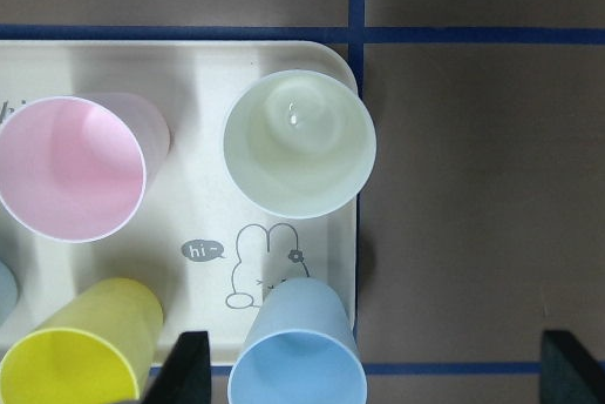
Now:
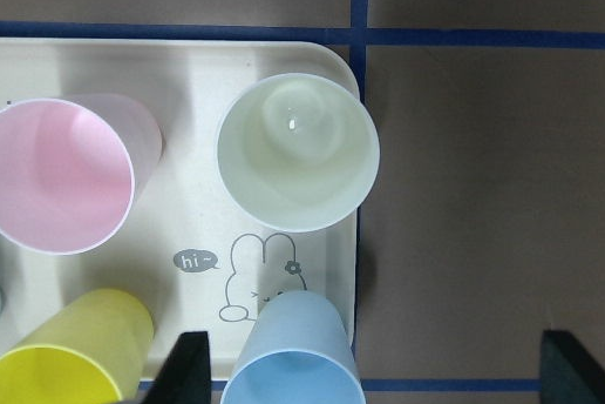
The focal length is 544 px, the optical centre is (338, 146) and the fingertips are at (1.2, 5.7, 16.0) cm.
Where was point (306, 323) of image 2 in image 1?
[309, 308]
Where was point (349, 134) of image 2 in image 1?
[348, 128]
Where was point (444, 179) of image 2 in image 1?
[440, 170]
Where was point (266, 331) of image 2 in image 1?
[271, 315]
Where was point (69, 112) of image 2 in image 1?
[83, 109]
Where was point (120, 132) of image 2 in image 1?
[131, 127]
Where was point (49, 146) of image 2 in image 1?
[63, 141]
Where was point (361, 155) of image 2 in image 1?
[360, 148]
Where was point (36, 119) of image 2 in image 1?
[52, 116]
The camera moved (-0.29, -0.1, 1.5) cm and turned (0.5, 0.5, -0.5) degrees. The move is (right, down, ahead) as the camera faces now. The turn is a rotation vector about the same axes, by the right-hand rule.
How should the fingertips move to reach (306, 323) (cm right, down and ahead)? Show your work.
In image 1: (309, 308)
Lens distortion: small
Corrected for the turn = (309, 308) rotated by (-0.5, -0.5, 0.5) degrees = (303, 313)
Disparity in y = 313 − 323 = -10 px
Pixels from centre = 313 − 146 = 167 px
Depth = (focal length × move down − pixels from centre × move ahead) / disparity = (544 × (-0.1) − 167 × 1.5) / (-10) = (-54.4 − 250.5) / (-10) = -304.9 / (-10) = 30.5 cm
Right of the camera = (x − centre x) × depth / focal length = (306 − 338) × 30.5 / 544 = -1.8 cm
Down from the camera = (y − centre y) × depth / focal length = (323 − 146) × 30.5 / 544 = 9.9 cm
From the fingertips = (right, down, depth) − fingertips = (-1.8, 9.9, 30.5) − (1.2, 5.7, 16.0) = (-3.0, 4.2, 14.5) cm
Is that point where the fingertips would close? no
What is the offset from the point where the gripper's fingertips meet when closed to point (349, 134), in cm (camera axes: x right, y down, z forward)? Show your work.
In image 1: (348, 128)
Lens distortion: small
Corrected for the turn = (348, 128) rotated by (-0.5, -0.5, 0.5) degrees = (343, 133)
Disparity in x = 343 − 349 = -6 px, too small to triangulate
Depth by eye ≈ 33.3 cm
Right of the camera = (x − centre x) × depth / focal length = (349 − 338) × 33.3 / 544 = 0.7 cm
Down from the camera = (y − centre y) × depth / focal length = (134 − 146) × 33.3 / 544 = -0.7 cm
From the fingertips = (right, down, depth) − fingertips = (0.7, -0.7, 33.3) − (1.2, 5.7, 16.0) = (-0.5, -6.4, 17.3) cm
Is that point where the fingertips would close? no
